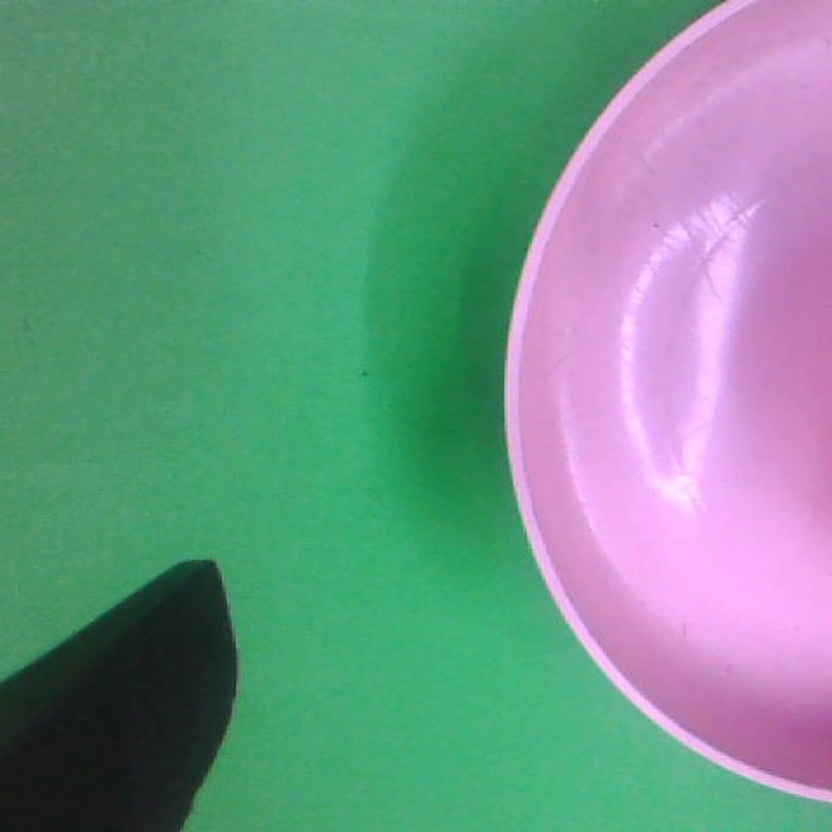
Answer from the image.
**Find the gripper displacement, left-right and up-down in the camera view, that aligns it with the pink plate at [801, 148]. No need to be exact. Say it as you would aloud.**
sixty-five millimetres right; fifty-one millimetres up

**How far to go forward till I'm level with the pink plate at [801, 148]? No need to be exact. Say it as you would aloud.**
one hundred twelve millimetres

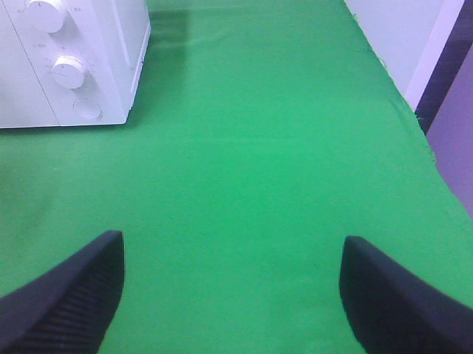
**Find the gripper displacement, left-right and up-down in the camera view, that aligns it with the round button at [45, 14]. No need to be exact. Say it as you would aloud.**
one hundred ninety-five millimetres left; seventy-nine millimetres up

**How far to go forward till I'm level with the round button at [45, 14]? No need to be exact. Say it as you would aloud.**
three hundred twenty-five millimetres

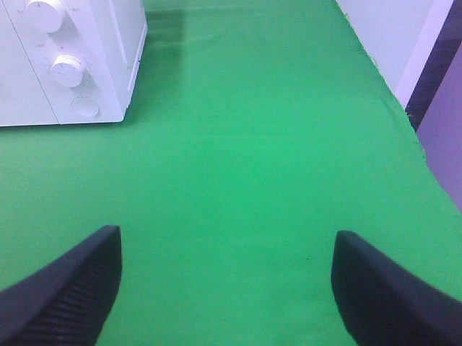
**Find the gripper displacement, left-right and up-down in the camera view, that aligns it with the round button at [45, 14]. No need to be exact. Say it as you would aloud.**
one hundred ninety-three millimetres left; seventy-eight millimetres up

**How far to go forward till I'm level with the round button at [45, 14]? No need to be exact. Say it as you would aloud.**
three hundred twenty-five millimetres

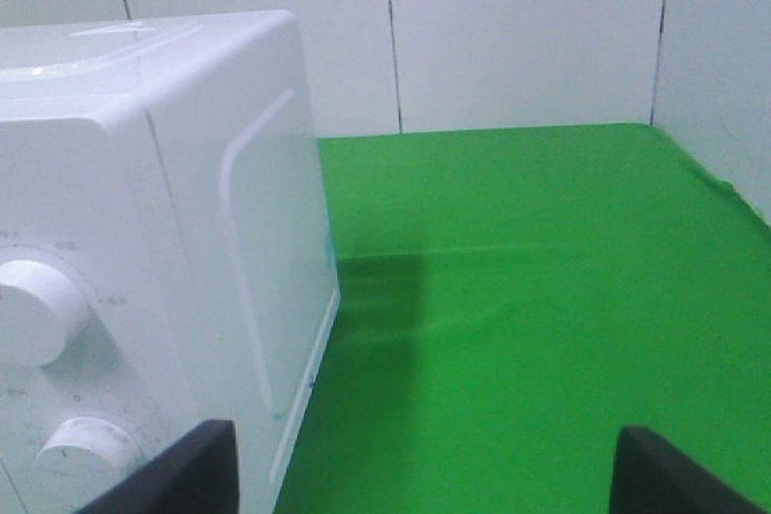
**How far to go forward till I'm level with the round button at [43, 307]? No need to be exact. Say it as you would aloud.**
one hundred twenty-one millimetres

